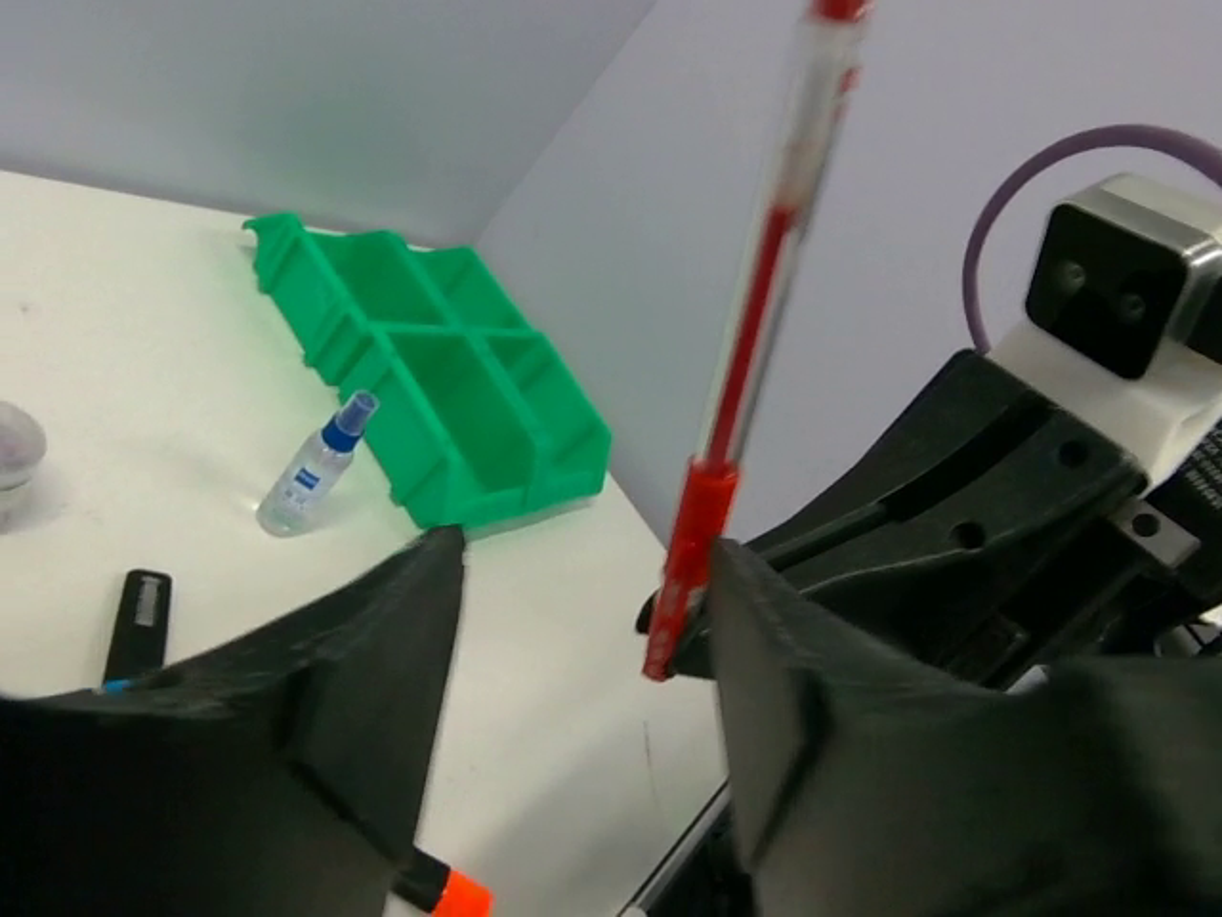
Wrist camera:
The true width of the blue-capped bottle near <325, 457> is 3.0 centimeters.
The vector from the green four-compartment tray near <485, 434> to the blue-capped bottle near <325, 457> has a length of 22.8 centimeters.
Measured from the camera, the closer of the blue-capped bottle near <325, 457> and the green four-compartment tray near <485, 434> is the blue-capped bottle.
